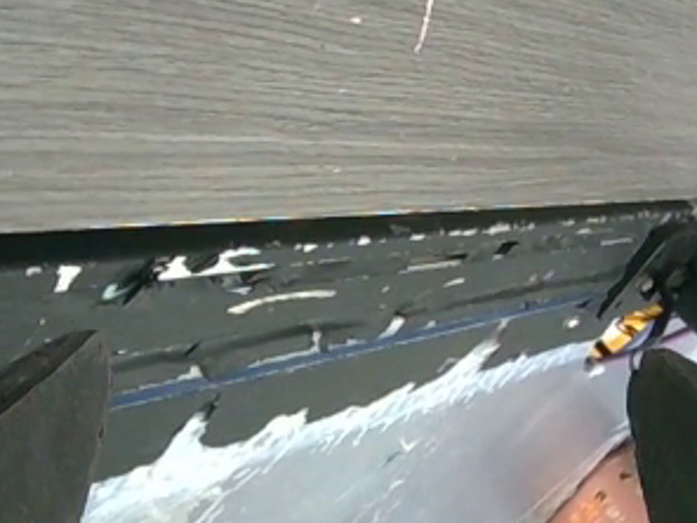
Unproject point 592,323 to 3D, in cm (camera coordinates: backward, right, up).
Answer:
(-55.8, 14.9, -3.8)

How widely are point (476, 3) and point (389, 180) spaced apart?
66 mm

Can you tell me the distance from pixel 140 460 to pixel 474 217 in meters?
0.154

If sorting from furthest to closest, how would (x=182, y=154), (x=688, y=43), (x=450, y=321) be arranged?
(x=450, y=321)
(x=688, y=43)
(x=182, y=154)

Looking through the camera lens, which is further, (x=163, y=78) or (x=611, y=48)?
(x=611, y=48)

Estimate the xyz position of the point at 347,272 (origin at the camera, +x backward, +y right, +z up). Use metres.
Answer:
(-0.325, 0.000, -0.004)

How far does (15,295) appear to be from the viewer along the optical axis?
226 millimetres

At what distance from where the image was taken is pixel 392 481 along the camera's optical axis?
53.7 cm

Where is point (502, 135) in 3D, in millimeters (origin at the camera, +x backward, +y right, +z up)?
(-324, 55, 45)

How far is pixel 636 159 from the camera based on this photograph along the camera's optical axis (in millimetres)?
421

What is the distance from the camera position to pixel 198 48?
0.674 ft

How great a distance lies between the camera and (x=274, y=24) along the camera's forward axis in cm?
21.4

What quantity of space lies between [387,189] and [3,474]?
0.206 meters

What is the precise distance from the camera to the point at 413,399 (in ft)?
1.496

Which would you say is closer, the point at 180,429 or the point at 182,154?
the point at 182,154

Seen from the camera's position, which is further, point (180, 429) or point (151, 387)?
point (180, 429)

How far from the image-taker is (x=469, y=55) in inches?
10.82

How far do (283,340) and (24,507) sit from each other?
0.217 metres

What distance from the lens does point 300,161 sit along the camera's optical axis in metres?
0.260

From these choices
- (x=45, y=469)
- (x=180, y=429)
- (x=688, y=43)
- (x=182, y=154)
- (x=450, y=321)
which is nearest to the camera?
(x=45, y=469)

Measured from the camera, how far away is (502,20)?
271mm

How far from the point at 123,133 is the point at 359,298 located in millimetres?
151

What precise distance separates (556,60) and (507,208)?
0.084m
